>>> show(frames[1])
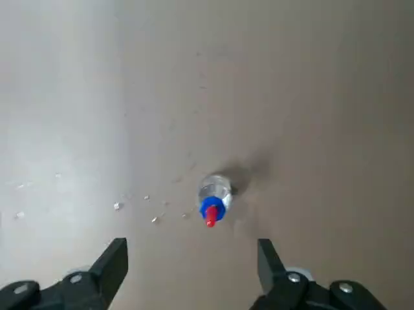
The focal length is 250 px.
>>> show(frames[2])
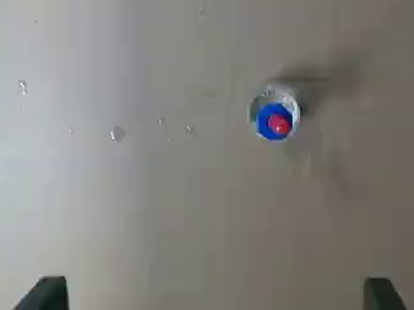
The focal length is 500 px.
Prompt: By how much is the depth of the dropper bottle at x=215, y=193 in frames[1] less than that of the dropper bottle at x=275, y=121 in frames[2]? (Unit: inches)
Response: 4.3 inches

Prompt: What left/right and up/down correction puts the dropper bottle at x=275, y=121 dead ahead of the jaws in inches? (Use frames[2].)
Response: right: 1.4 inches, then up: 0.2 inches

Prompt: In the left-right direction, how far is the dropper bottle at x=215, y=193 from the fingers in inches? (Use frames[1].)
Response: right: 0.7 inches

